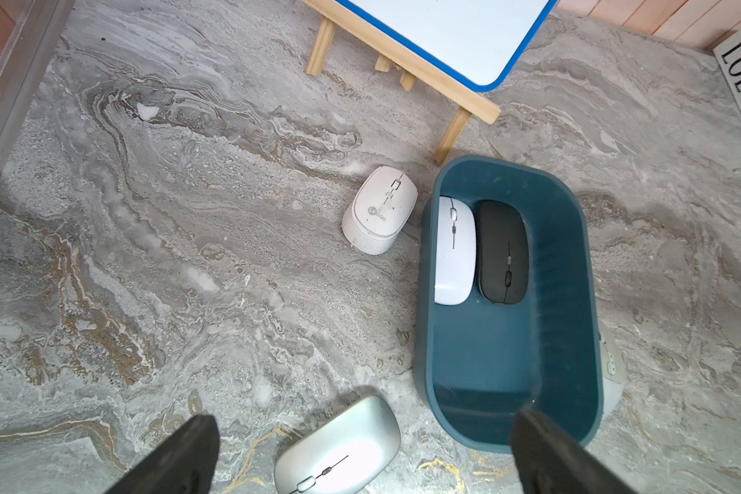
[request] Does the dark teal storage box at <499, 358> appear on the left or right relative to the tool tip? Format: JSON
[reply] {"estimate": "right"}
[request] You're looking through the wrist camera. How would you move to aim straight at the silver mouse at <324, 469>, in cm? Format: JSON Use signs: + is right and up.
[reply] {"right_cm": -3.4, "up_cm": -18.1}
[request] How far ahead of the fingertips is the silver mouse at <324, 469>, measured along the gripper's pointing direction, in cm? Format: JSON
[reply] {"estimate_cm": 8.8}
